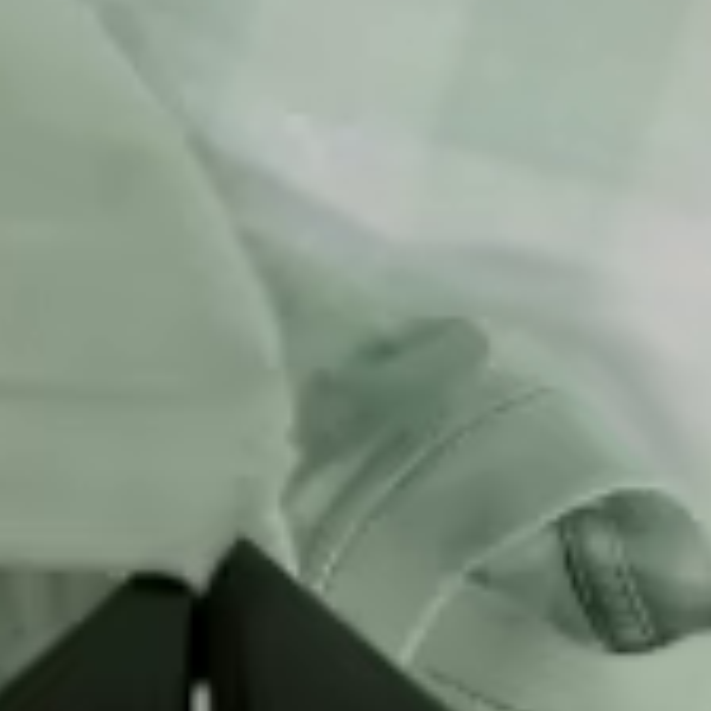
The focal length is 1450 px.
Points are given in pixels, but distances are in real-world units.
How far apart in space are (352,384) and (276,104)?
59 mm

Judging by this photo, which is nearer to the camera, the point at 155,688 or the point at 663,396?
the point at 155,688

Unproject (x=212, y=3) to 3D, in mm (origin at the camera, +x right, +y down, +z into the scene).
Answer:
(-28, -71, 288)

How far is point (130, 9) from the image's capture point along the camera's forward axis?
11.39 inches

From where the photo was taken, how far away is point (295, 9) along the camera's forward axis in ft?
0.949

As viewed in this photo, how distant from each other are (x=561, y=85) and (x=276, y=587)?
0.512 ft

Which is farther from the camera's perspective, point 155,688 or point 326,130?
point 326,130

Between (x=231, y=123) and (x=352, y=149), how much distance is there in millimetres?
25

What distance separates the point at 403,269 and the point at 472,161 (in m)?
0.026

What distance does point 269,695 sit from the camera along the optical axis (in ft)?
0.486

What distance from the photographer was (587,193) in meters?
0.304

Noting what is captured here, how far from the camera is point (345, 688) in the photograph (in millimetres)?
145

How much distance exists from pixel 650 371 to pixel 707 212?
3.5cm

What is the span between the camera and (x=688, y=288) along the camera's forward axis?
310 millimetres

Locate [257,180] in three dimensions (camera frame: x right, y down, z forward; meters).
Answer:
(-0.020, -0.036, 0.298)

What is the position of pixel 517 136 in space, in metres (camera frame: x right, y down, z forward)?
(0.033, -0.045, 0.301)

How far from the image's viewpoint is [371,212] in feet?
0.988

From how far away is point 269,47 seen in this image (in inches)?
11.48

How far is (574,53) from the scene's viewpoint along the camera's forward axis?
296 millimetres

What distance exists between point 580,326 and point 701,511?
0.152ft
